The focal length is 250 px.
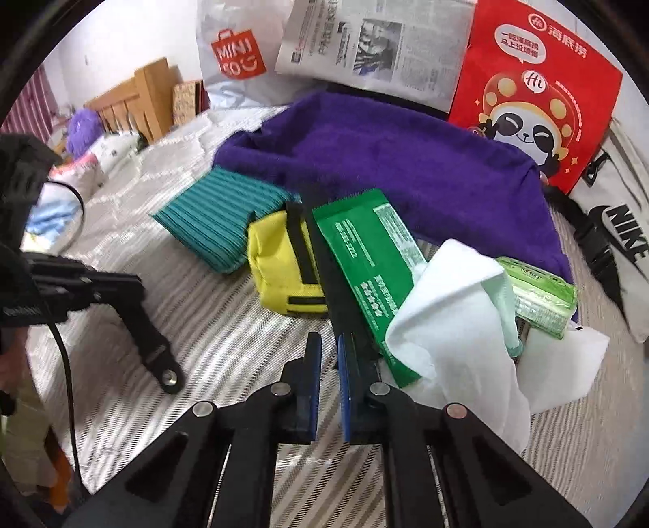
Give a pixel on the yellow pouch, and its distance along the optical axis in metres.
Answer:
(284, 268), 0.146 metres

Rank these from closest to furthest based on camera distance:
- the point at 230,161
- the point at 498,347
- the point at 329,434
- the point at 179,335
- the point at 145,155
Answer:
the point at 498,347, the point at 329,434, the point at 179,335, the point at 230,161, the point at 145,155

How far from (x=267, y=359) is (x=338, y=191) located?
134 millimetres

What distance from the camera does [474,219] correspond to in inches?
6.39

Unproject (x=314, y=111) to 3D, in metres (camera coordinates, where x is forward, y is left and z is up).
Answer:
(0.296, 0.022, 0.232)

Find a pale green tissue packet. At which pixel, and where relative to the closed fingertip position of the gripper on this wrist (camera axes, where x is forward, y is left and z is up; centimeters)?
[540, 297], offset (-2.1, -12.3, 2.4)

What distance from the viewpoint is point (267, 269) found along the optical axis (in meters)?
0.140

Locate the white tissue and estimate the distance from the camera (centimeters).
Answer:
(458, 309), 9.4 centimeters

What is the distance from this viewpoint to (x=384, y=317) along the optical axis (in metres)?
0.146

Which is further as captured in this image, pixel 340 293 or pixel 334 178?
pixel 334 178

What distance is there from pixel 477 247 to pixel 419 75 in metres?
0.276

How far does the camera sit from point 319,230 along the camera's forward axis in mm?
164

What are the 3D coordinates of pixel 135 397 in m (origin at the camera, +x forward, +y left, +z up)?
(0.118, 0.134, -0.083)

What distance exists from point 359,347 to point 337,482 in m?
0.082

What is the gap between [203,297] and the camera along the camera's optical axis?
164 mm

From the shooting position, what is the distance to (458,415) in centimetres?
6.2

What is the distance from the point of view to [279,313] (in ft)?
0.488

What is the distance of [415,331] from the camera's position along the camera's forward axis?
0.112 metres

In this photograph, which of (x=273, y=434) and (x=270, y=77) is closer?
(x=273, y=434)

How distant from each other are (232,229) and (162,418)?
0.477ft

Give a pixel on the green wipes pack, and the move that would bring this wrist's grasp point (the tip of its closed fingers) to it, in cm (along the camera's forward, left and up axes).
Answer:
(365,260), offset (2.7, -2.2, 4.6)
